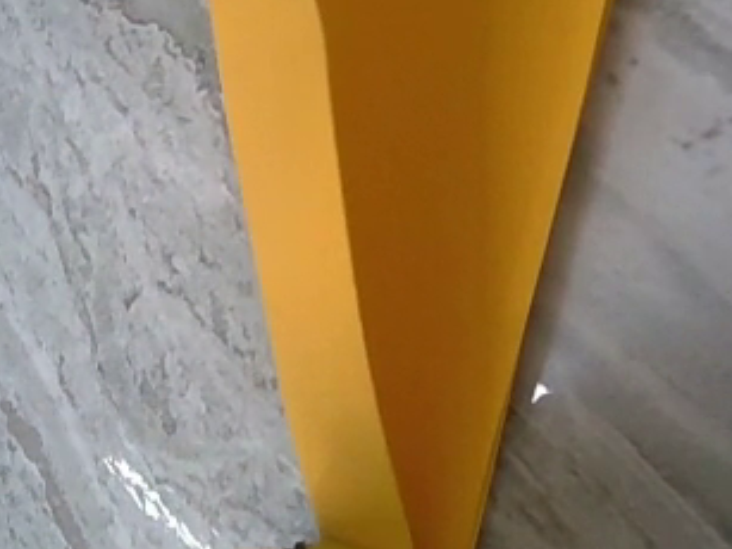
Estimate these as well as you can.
**Identify whichever of the spot at <32, 519> and the spot at <172, 1> lies farther from the camera.**
spot at <32, 519>

**Work out how far the spot at <189, 218> is from the camera's viewpoint. (Unit: inches)**
4.0

**Find the depth of the folded strip seen at <461, 151>. (Unit: inches)**
3.1

**How far away does the spot at <151, 225> sit from the point where this was shot? (Unit: inches)**
4.2

**How far into the scene is the spot at <325, 528>, counting from the camera? (Unit: inches)**
3.7

**How far do you reckon the folded strip seen at <461, 151> is from the spot at <222, 32>? (Unit: inches)**
1.1

